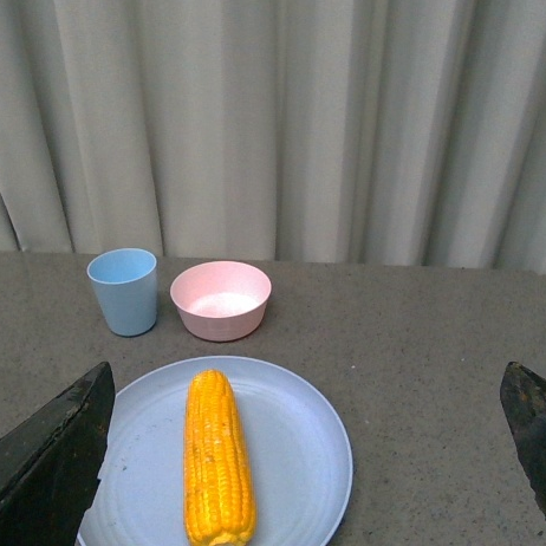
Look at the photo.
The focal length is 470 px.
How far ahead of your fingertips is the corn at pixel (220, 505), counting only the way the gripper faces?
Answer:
The corn is 12.0 centimeters ahead.
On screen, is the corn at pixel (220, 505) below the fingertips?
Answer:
Yes.
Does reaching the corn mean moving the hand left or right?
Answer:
For the corn, it's left.
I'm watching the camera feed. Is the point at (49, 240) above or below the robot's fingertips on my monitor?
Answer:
The point at (49, 240) appears above the robot's fingertips in the image.
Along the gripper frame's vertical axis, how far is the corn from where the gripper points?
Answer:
You need 23.1 centimeters down.
